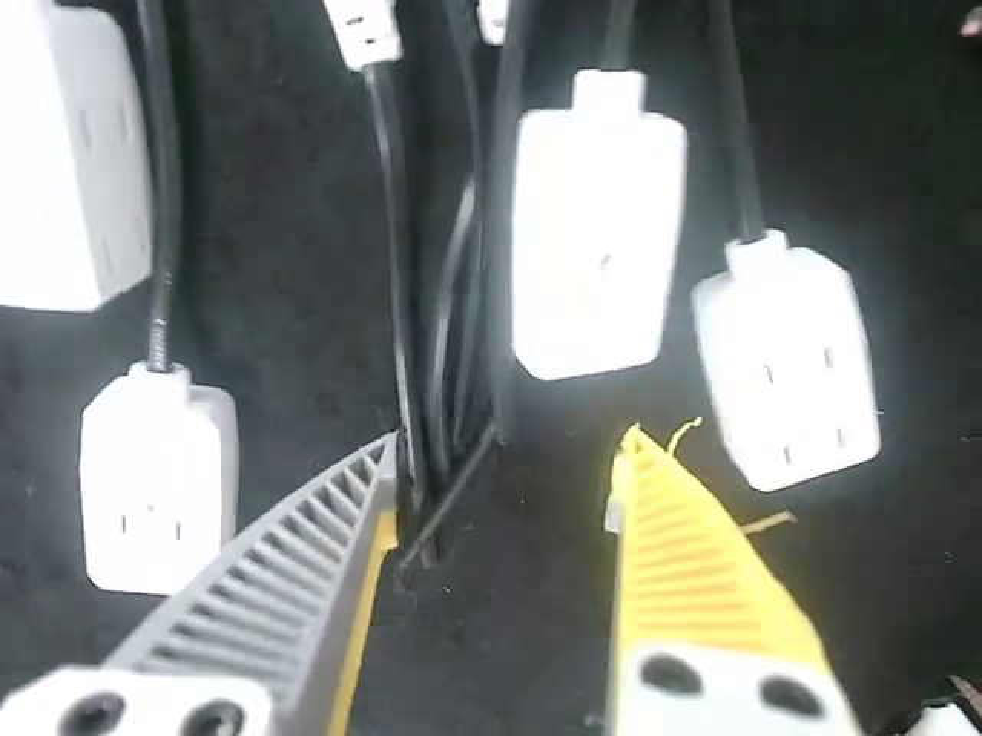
Am I right that the white outlet socket is wider than 20 millimetres? True or false? true
Please tell me how long the white outlet socket is. I need it in millimeters. A rough figure will do. Say it as you would aloud. fifty-six millimetres
distance from the two-prong plug at column 364, row 28 to the white outlet socket at column 599, row 230? I need it in millimeters. A rough figure will do. Say it as you would aloud. fifty-five millimetres
